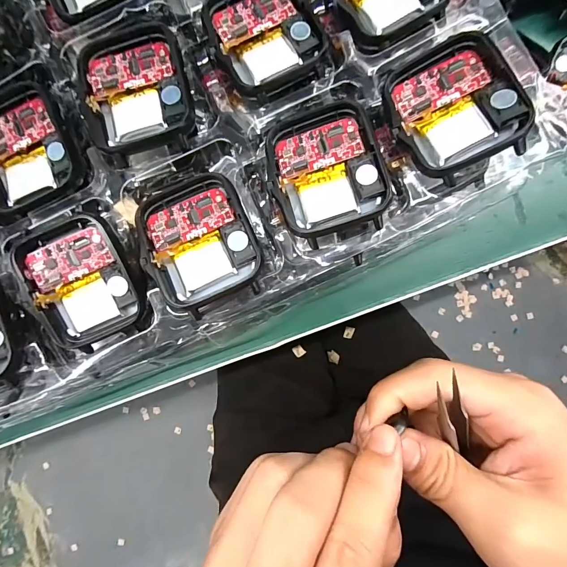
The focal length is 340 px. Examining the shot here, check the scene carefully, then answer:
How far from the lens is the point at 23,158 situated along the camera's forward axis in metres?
0.134

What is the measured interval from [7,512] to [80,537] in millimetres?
190

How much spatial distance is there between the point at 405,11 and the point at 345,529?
0.185 m

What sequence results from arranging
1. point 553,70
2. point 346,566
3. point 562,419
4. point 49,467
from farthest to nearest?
1. point 49,467
2. point 553,70
3. point 562,419
4. point 346,566

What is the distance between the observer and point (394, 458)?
130 mm

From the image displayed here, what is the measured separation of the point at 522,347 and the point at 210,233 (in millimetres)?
988

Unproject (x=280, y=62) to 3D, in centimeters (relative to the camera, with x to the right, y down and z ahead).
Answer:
(-0.1, -8.1, 12.6)

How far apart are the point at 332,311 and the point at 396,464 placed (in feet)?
0.262

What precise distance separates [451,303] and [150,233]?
2.925 ft

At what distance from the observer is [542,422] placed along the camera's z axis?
0.436 feet

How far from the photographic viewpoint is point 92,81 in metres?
0.125

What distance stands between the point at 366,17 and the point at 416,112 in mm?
43

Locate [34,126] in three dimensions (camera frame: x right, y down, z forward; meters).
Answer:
(-0.095, -0.060, 0.132)

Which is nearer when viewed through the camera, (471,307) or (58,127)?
(58,127)

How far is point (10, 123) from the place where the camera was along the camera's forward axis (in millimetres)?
132

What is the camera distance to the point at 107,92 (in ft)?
0.406

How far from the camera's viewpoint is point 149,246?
0.398 feet

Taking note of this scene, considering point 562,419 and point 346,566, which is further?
point 562,419

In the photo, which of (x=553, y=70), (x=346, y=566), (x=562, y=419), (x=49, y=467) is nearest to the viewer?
(x=346, y=566)

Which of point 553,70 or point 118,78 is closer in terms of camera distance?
point 118,78

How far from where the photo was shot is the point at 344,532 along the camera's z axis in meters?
0.116

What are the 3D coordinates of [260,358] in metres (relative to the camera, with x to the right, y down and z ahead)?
(-0.029, 0.097, 0.444)

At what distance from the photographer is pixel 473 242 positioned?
177 mm
